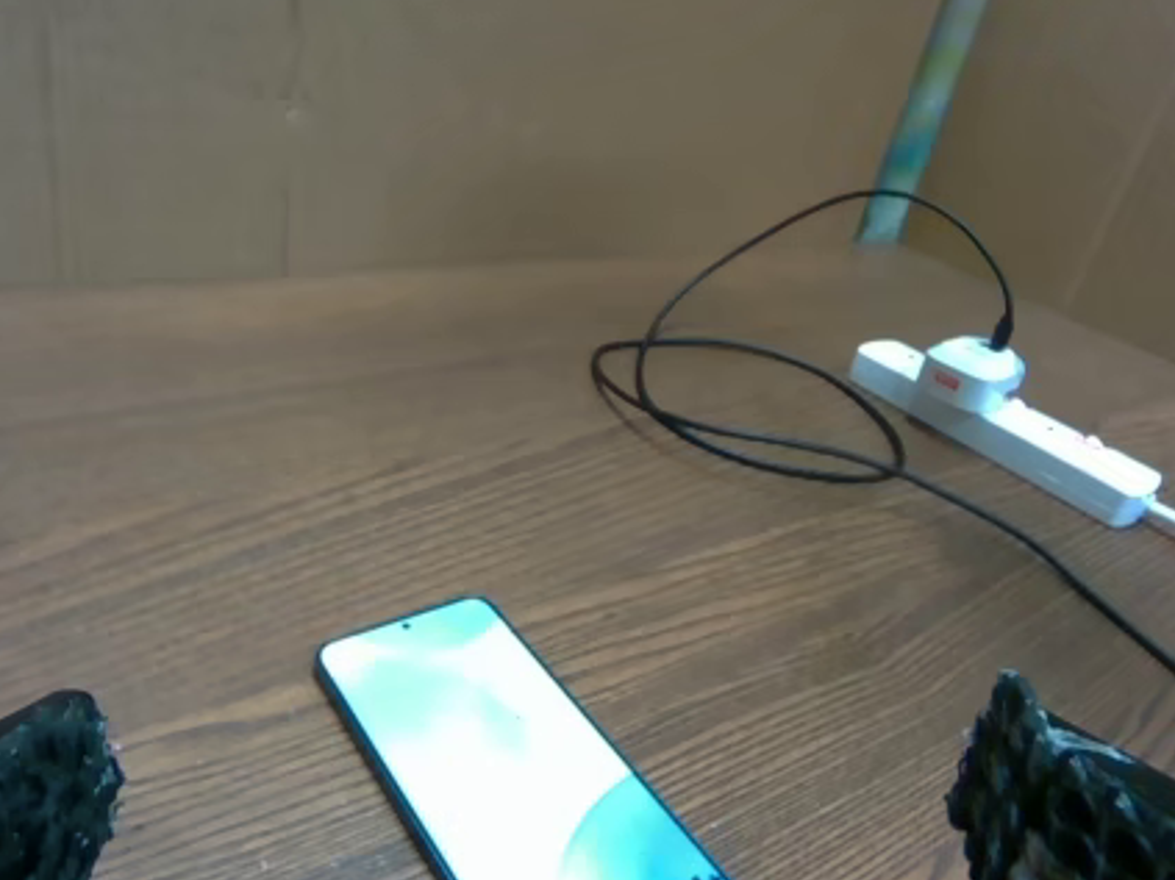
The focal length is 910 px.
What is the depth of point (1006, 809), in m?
0.092
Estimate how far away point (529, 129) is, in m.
0.714
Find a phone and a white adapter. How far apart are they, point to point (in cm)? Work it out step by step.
Phone: at (556, 842), depth ≈ 27.8 cm
White adapter: at (956, 398), depth ≈ 58.4 cm
Gap across the image ≈ 29.8 cm
Depth gap = 58.4 - 27.8 = 30.6 cm
Total distance = √(gap across the image² + depth gap²) = √(29.8² + 30.6²) = 42.7 cm
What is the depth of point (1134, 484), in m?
0.537
